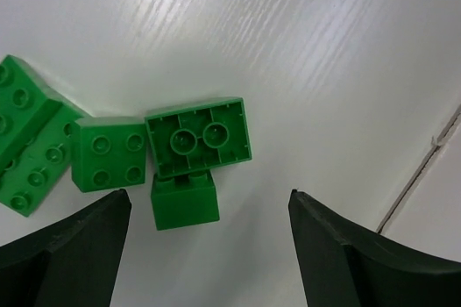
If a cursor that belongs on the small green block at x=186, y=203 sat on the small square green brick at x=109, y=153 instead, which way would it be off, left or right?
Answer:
Left.
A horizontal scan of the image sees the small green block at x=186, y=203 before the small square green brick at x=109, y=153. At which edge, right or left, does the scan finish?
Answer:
Left.
